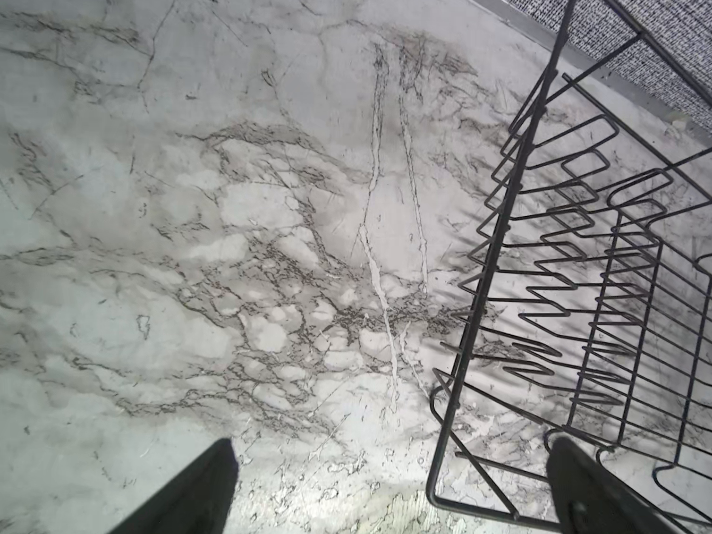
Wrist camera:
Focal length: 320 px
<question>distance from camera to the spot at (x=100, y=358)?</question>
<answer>~0.230 meters</answer>
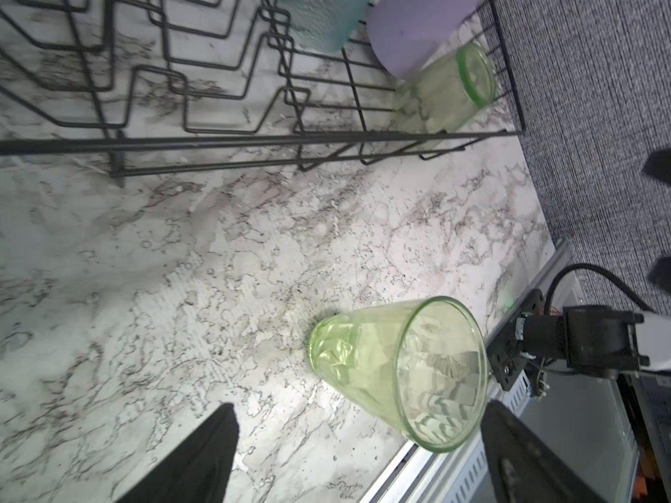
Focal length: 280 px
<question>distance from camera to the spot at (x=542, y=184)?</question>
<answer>~0.615 meters</answer>
